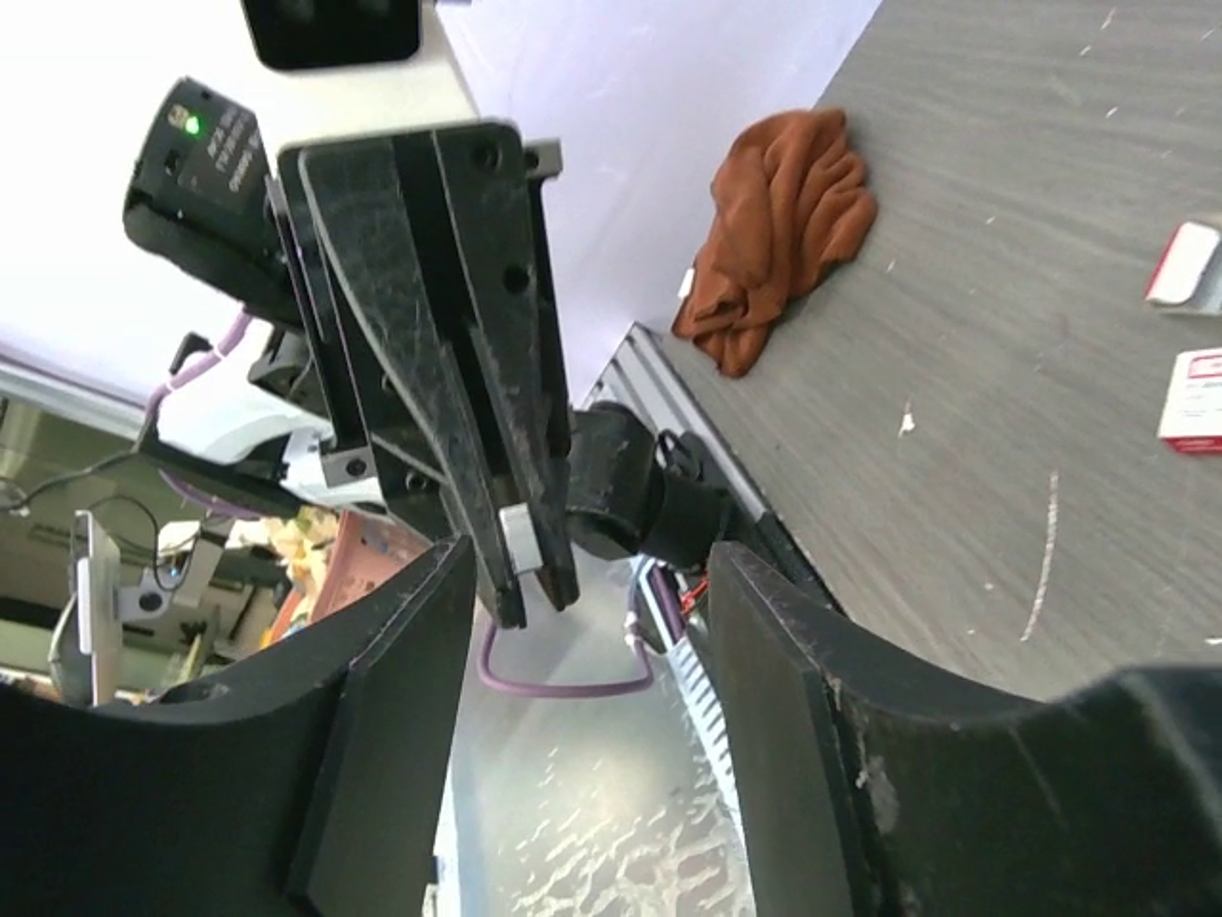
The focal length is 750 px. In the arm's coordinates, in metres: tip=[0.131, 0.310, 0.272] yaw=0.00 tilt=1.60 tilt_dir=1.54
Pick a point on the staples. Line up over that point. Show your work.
Staples: pixel (514, 541)
Going straight down, the gripper lands at: (1202, 805)
Error right in the picture ≈ -0.017 m
Error up in the picture ≈ 0.011 m
Picture right, in the arm's axes = (cos(yaw), sin(yaw)) = (cos(0.00), sin(0.00)) = (1.000, 0.000)
Picture up, in the arm's axes = (-sin(yaw), cos(yaw)) = (0.000, 1.000)
Move = error right × picture right + error up × picture up = -0.017 × (1.000, 0.000) + 0.011 × (0.000, 1.000) = (-0.017, 0.011) m
Target = tip + move = (0.131, 0.310) + (-0.017, 0.011) = (0.114, 0.321) m
Distance to move = √((-0.017)² + 0.011²) = 0.02025 m
Lined up before the move (within 0.02 m)? 0.02025 ≥ 0.02, so no
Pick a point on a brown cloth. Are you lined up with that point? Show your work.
Brown cloth: pixel (783, 230)
Going straight down, the gripper lands at: (1202, 805)
Error right in the picture ≈ -0.054 m
Error up in the picture ≈ 0.393 m
Picture right, in the arm's axes = (cos(yaw), sin(yaw)) = (cos(0.00), sin(0.00)) = (1.000, 0.000)
Picture up, in the arm's axes = (-sin(yaw), cos(yaw)) = (0.000, 1.000)
Move = error right × picture right + error up × picture up = -0.054 × (1.000, 0.000) + 0.393 × (0.000, 1.000) = (-0.054, 0.393) m
Target = tip + move = (0.131, 0.310) + (-0.054, 0.393) = (0.077, 0.703) m
Distance to move = √((-0.054)² + 0.393²) = 0.397 m
Lined up (within 0.02 m)? 0.397 ≥ 0.02, so no
